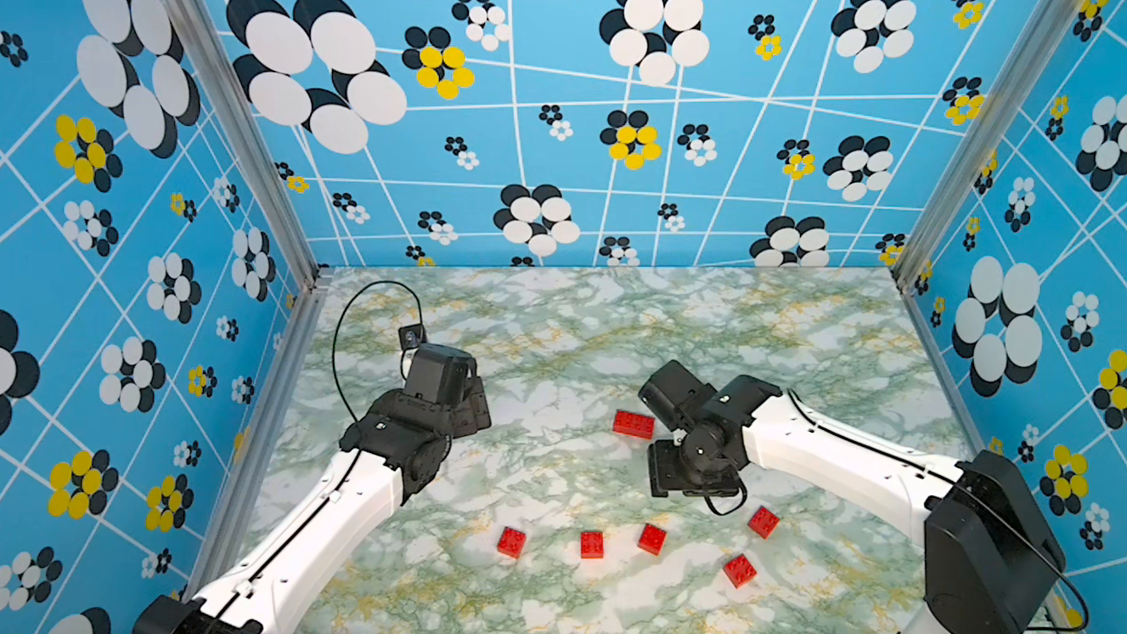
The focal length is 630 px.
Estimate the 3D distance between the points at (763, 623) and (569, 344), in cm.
53.4
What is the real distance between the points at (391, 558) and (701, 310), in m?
0.682
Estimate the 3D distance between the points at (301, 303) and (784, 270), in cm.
96.0
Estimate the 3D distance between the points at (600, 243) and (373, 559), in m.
0.690
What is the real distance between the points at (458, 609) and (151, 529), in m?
0.417
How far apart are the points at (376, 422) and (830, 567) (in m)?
0.655
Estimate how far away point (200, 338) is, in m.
0.919
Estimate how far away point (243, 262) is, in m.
1.051
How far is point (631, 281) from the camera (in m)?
1.221
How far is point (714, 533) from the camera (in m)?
0.899
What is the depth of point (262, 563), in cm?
46.0
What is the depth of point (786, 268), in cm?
124.3
